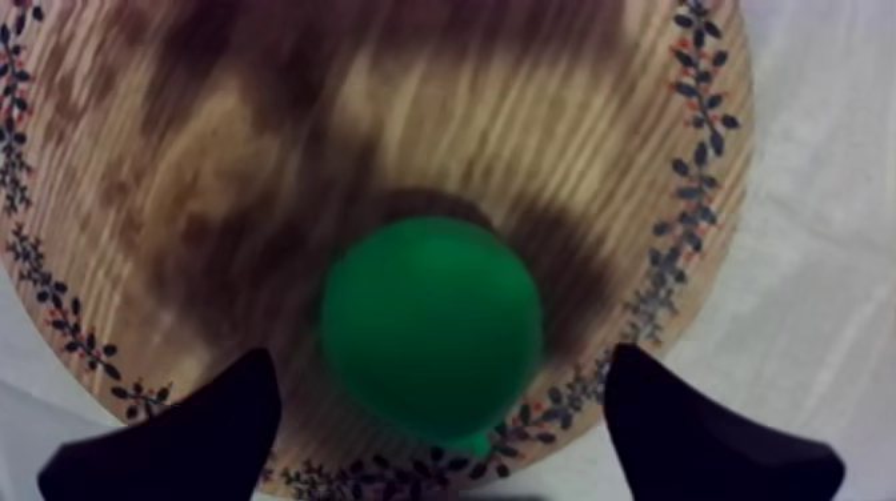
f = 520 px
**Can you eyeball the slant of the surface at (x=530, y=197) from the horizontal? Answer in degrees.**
3 degrees

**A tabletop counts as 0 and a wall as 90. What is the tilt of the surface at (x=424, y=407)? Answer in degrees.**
16 degrees

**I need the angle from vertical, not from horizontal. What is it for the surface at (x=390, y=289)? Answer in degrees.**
64 degrees

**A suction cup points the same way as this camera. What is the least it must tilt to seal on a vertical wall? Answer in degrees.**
74 degrees

